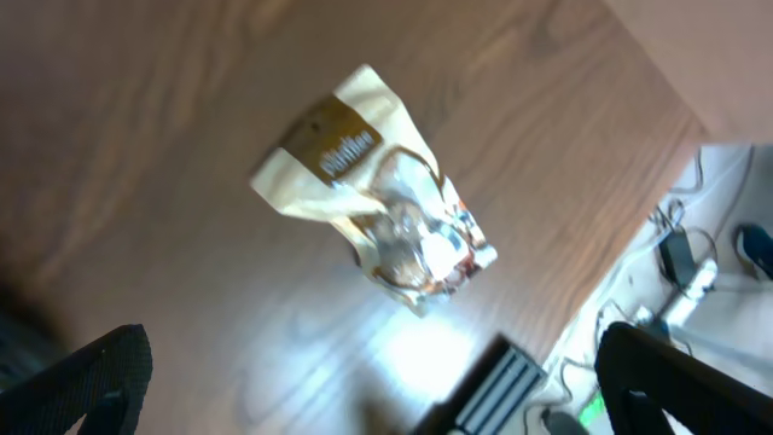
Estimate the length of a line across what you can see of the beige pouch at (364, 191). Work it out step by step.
Real span ≈ 22.2 cm
Endpoints: (302, 113), (448, 296)
Span in the image = √((448 - 302)² + (296 - 113)²) = 234 px
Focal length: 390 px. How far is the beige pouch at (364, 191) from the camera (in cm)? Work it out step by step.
Distance from the camera = focal length × real span / span in the image = 390 × 22.2 / 234 = 37.0 cm
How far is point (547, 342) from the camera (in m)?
0.452
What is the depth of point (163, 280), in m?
0.351
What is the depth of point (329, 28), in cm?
35.6
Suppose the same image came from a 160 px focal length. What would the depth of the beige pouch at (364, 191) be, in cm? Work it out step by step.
Distance from the camera = focal length × real span / span in the image = 160 × 22.2 / 234 = 15.2 cm
